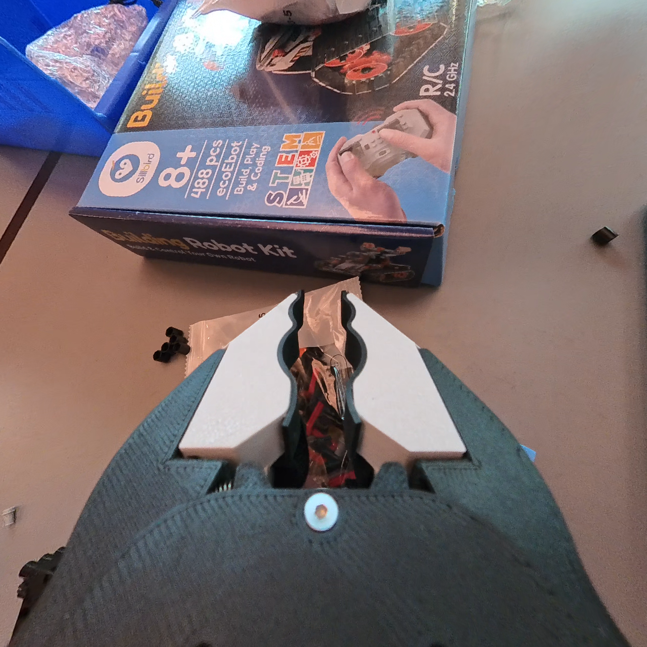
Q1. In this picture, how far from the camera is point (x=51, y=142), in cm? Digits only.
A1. 27.1

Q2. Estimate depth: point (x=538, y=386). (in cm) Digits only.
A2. 14.4

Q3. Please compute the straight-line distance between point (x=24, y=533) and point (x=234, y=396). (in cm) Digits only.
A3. 23.2

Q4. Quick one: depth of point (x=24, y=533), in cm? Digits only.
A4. 17.9

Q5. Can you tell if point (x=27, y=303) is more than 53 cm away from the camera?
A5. no

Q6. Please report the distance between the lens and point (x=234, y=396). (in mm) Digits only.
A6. 76

